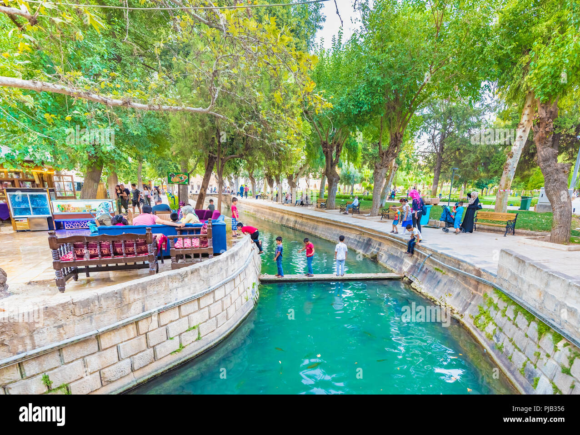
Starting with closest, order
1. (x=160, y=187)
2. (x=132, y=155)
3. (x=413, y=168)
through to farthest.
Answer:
1. (x=132, y=155)
2. (x=413, y=168)
3. (x=160, y=187)

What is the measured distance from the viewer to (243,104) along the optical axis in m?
10.3

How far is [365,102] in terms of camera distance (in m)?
14.1

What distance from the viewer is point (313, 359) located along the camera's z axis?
5.15 metres

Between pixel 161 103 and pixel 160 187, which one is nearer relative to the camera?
pixel 161 103

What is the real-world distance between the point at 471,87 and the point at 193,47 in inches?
550

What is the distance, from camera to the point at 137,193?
56.0ft

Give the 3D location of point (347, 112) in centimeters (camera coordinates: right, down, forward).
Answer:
(367, -660, 1569)

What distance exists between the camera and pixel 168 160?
2419 centimetres

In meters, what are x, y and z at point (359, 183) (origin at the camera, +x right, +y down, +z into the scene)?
(17.26, -8.30, 61.31)

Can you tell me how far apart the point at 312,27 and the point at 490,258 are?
822 inches

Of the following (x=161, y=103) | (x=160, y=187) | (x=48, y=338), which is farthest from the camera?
(x=160, y=187)

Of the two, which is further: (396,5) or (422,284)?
(396,5)

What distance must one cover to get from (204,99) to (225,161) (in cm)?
335

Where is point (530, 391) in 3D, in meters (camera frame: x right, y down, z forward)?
(3.89, 2.80, 3.99)

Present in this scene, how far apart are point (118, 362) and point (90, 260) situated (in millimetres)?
2081

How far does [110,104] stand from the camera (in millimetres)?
5335

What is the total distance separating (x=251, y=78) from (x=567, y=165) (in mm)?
11002

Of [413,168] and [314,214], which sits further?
[413,168]

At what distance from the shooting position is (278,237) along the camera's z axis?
9.26 meters

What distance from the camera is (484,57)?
10399 millimetres

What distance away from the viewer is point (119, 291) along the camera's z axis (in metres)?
3.99

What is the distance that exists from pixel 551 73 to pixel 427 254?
640 centimetres
